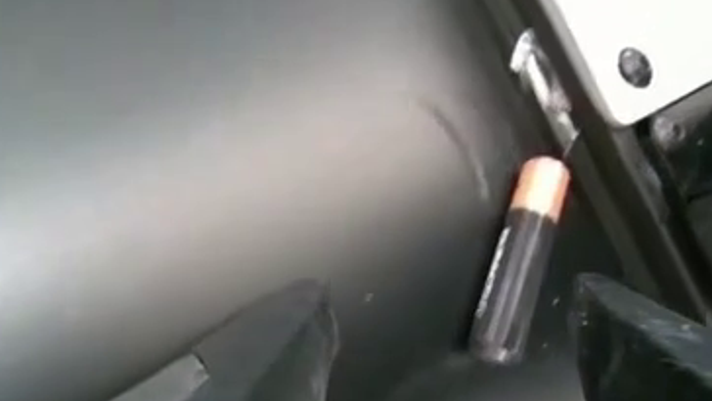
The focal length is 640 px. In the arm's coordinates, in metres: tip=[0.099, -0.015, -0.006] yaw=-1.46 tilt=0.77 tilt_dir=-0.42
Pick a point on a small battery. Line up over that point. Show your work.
Small battery: pixel (523, 249)
Going straight down, the gripper lands at: (401, 310)
Error right in the image ~ 0.021 m
Error up in the image ~ 0.012 m
Image right, in the arm's axes = (cos(yaw), sin(yaw)) = (cos(-1.46), sin(-1.46)) = (0.111, -0.994)
Image up, in the arm's axes = (-sin(yaw), cos(yaw)) = (0.994, 0.111)
Move = error right * image right + error up * image up = 0.021 * (0.111, -0.994) + 0.012 * (0.994, 0.111) = (0.014, -0.020) m
Goal = tip + move = (0.099, -0.015) + (0.014, -0.020) = (0.113, -0.035) m
Distance to move = sqrt(0.014**2 + (-0.020)**2) = 0.024 m
Lined up to begin with (within 0.02 m)? 0.024 >= 0.02, so no
